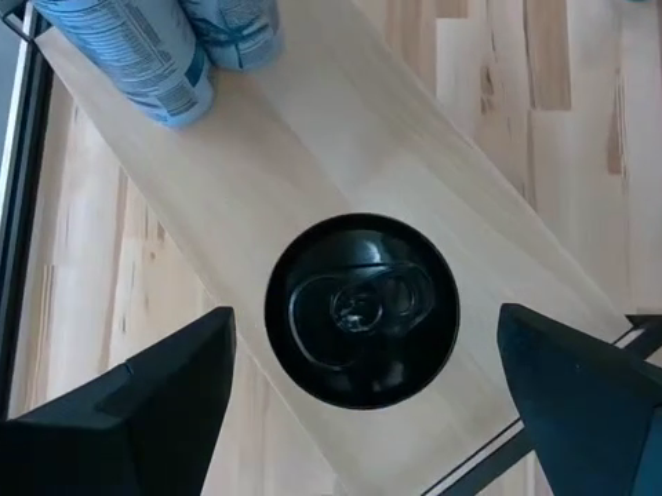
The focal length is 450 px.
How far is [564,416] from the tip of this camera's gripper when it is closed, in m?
0.05

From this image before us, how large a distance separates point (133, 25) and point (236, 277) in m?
0.15

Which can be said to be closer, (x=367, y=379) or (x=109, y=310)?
(x=367, y=379)

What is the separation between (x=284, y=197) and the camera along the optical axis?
11.48 inches

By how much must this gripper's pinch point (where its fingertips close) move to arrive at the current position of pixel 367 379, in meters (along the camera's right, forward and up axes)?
(0.002, 0.014, -0.016)

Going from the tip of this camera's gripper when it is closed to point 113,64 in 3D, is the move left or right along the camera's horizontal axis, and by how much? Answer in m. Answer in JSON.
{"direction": "left", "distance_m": 0.114}

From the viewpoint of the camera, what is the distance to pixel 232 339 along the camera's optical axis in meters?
0.10

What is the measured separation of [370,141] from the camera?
29.6 cm

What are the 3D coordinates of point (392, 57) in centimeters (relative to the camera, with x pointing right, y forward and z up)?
(4.2, 30.5, 13.0)

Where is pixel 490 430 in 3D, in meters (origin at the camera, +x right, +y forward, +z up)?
(0.093, 0.261, -0.107)

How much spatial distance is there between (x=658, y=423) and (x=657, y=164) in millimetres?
471

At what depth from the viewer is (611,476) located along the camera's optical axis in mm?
69

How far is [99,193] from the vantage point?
45.2 centimetres

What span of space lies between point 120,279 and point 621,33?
559 millimetres

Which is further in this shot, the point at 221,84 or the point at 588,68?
the point at 588,68

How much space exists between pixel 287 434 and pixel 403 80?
31.4cm

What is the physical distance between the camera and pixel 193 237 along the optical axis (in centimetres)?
28.9

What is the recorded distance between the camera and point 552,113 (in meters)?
0.44

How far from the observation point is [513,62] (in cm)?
45.4

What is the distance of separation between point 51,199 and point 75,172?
36 mm

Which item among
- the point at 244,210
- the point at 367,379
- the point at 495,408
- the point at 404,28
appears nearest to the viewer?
the point at 367,379

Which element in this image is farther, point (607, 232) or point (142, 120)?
point (607, 232)

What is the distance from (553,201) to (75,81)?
41.8 cm

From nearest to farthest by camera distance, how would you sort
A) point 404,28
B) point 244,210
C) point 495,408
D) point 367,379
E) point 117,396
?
point 117,396 → point 367,379 → point 495,408 → point 244,210 → point 404,28

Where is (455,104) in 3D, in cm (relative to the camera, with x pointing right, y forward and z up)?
(12.5, 45.0, 14.4)

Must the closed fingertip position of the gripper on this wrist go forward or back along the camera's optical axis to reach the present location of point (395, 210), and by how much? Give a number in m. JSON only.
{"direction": "forward", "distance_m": 0.177}

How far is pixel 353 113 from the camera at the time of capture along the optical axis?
29.9 centimetres
